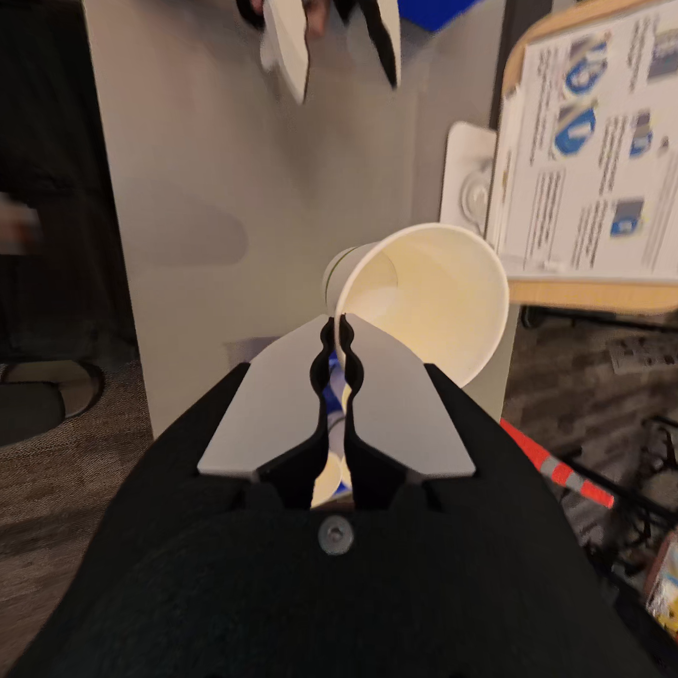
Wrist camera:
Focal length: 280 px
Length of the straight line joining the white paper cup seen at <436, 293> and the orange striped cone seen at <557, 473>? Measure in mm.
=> About 1839 millimeters apart.
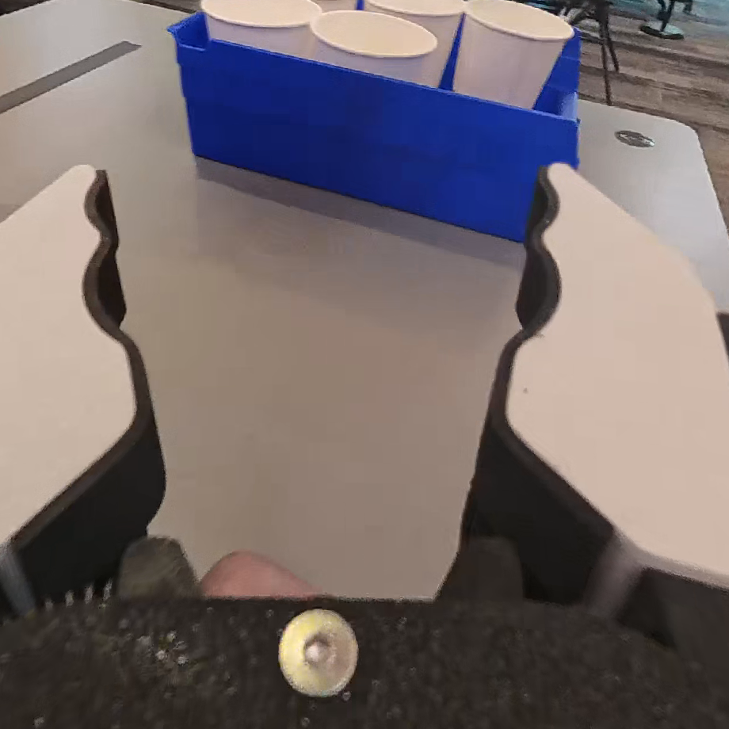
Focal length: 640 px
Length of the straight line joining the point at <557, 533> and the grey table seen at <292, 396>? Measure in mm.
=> About 259 millimeters apart.
